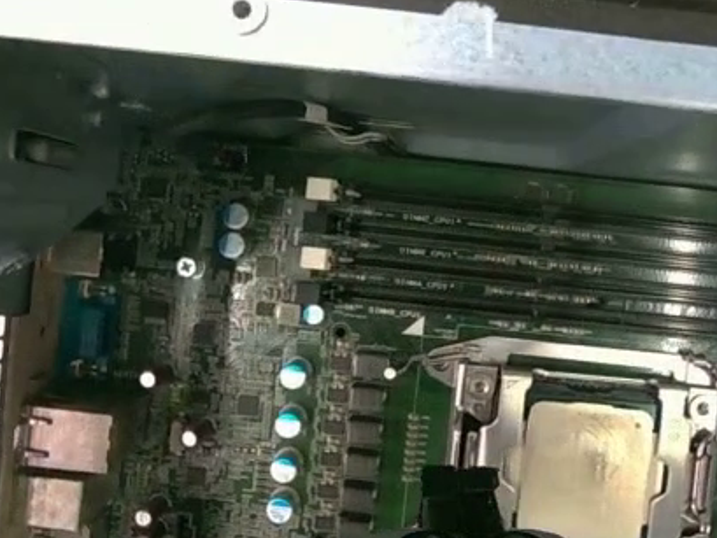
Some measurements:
- further back: pixel (37, 246) or pixel (554, 463): Pixel (554, 463).
- the cpu located at (589, 454) distance to camera: 20.9 centimetres.
- pixel (220, 445)-pixel (9, 354) closer to camera: Pixel (9, 354).
- range to pixel (407, 193): 21.6 centimetres.
- distance camera to pixel (337, 277): 21.6 centimetres.
- range pixel (337, 277) to the cpu located at (589, 454): 9.4 centimetres.
